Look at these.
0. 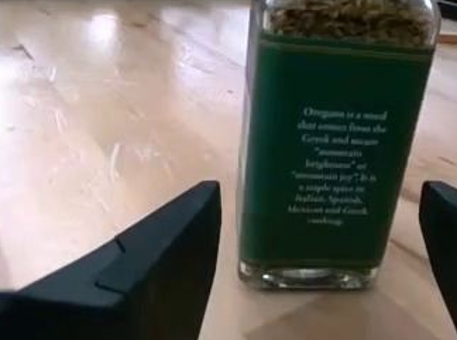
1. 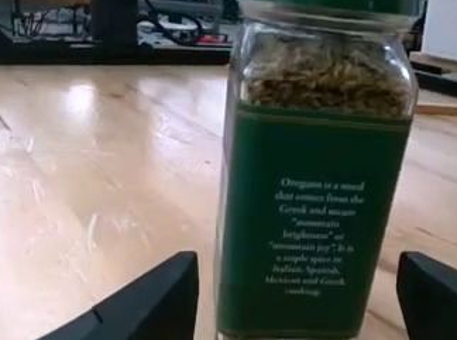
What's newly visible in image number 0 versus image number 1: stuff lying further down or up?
Down
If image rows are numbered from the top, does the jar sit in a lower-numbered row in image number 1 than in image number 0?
No
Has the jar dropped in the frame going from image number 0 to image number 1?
Yes
